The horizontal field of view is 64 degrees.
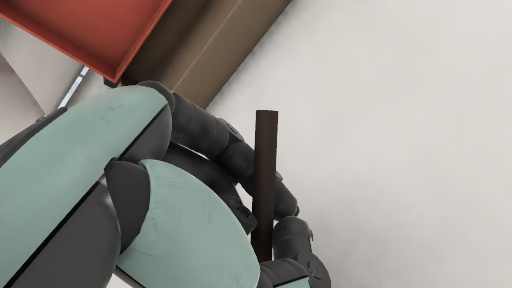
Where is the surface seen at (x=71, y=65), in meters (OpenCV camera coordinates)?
(-0.257, -0.109, 0.566)

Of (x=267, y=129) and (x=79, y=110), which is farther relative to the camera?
(x=267, y=129)

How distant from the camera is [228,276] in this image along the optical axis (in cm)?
8.4

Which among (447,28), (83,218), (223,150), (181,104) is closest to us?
(83,218)

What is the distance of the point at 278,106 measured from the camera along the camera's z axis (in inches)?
9.48

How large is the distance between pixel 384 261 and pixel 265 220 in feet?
0.176

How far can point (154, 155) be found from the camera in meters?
0.096

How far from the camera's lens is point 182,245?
0.255ft

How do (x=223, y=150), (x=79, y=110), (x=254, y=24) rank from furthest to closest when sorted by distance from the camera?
(x=254, y=24) → (x=223, y=150) → (x=79, y=110)

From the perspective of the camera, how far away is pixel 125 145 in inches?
3.33

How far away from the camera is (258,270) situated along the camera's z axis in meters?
0.093

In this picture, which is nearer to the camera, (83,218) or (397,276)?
(83,218)

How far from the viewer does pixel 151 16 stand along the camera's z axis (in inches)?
14.55

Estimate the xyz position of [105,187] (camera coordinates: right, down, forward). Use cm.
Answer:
(-2.7, 0.8, 7.2)

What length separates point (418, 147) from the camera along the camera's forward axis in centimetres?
16.4

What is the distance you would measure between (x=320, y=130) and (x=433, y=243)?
0.081 m

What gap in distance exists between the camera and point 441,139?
0.159 m

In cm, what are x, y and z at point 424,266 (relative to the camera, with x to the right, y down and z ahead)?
(6.0, 4.4, 14.5)

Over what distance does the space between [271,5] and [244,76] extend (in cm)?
5.0

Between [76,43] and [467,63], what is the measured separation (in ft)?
1.075

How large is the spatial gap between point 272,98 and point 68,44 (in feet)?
0.706

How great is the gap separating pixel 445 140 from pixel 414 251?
0.044 m

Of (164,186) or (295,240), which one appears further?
(295,240)
